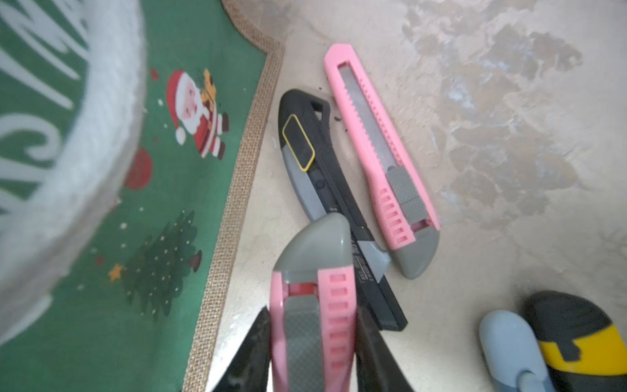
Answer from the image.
lens-to-table at (x=518, y=136) distance ... 16.1 cm.
lens-to-point at (x=520, y=238) distance ... 15.0 cm.
lens-to-black knife at (x=321, y=179) distance ... 14.7 cm.
lens-to-point at (x=109, y=316) distance ... 8.9 cm.
